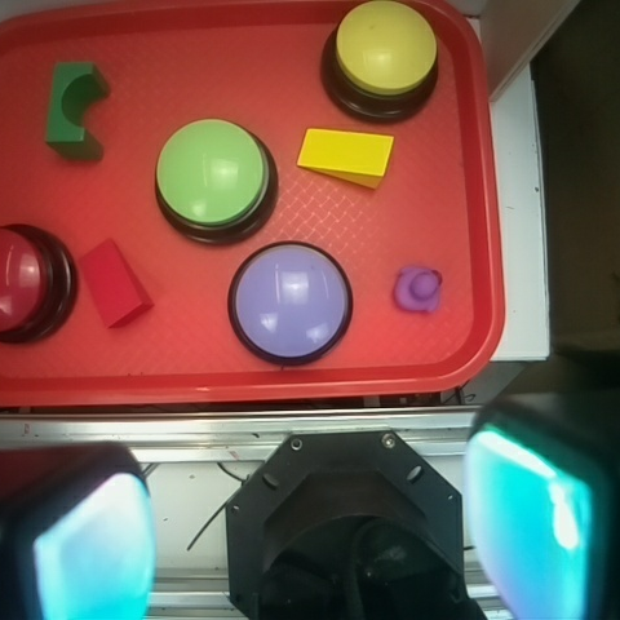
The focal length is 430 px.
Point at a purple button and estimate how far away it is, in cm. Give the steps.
Pixel: (289, 296)
Opposite edges: (229, 303), (350, 303)
Size in the image = 350 - 229 = 121 px
Actual size ≈ 7.8 cm
Depth = focal length · actual size / size in the image = 430 · 7.8 / 121 = 27.7 cm
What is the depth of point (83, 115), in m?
0.299
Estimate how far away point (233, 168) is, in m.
0.265
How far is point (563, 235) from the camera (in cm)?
30.0
